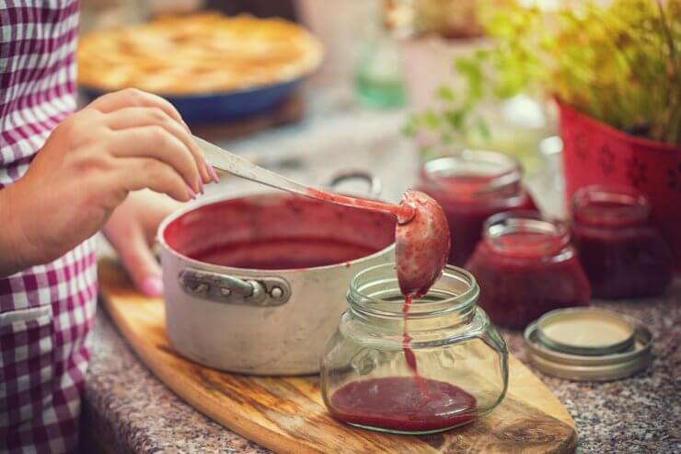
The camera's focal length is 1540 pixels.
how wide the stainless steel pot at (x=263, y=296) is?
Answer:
16.7 cm.
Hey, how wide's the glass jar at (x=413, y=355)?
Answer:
11.5 cm.
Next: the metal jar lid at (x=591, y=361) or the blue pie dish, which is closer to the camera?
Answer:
The metal jar lid.
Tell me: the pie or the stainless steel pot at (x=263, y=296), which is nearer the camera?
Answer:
The stainless steel pot.
